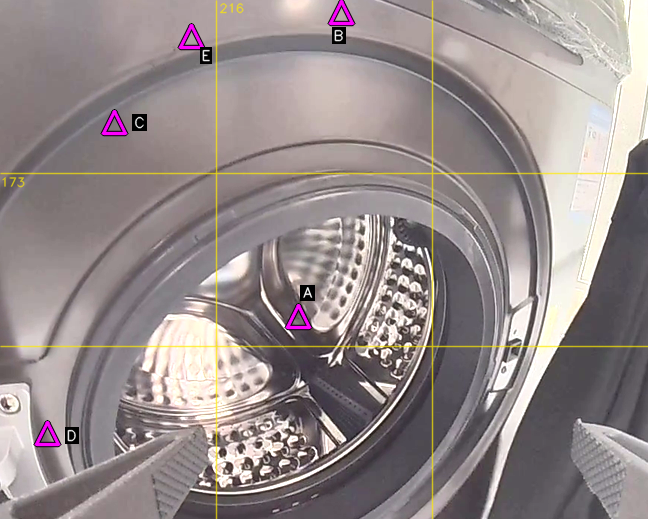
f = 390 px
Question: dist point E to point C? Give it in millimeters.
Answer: ~44mm

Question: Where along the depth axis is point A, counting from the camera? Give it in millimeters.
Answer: ~587mm

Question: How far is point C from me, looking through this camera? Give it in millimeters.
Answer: ~138mm

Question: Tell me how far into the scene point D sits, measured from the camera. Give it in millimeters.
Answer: ~165mm

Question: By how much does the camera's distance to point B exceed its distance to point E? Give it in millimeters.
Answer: ~22mm

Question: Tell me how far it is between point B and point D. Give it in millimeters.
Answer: ~245mm

